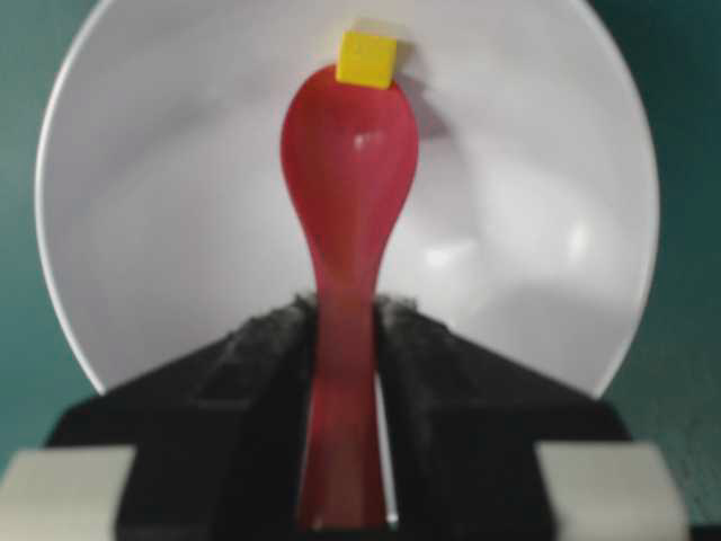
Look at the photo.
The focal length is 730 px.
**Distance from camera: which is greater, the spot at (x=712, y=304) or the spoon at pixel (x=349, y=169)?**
The spot at (x=712, y=304)

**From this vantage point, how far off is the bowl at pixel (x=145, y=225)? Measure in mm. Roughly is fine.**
Approx. 227 mm

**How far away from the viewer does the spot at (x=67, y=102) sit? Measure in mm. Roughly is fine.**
Approx. 203 mm

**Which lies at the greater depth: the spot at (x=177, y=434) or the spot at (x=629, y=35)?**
The spot at (x=629, y=35)

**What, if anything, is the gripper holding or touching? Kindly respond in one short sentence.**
The gripper is holding a red spoon by its handle.

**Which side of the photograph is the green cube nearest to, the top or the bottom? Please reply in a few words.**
The top, though the cube is yellow.

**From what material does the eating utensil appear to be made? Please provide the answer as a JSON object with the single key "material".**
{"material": "plastic"}

